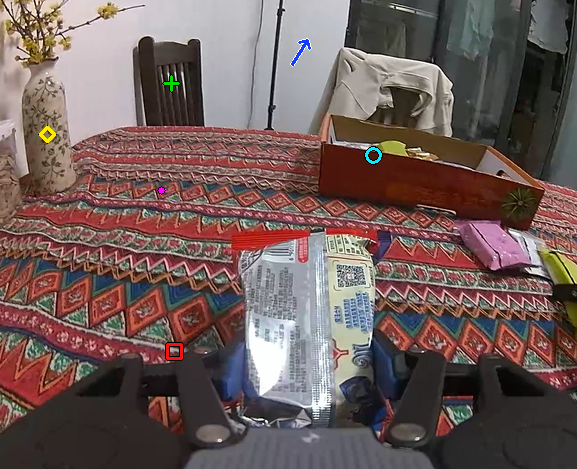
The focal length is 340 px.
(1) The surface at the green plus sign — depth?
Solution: 91.9 cm
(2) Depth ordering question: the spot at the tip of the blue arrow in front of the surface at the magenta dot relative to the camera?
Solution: nope
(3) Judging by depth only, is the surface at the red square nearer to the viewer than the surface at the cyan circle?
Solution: yep
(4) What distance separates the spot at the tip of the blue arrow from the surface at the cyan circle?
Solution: 159.9 cm
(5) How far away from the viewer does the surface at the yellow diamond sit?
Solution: 35.6 cm
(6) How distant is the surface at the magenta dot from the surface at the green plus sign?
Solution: 68.4 cm
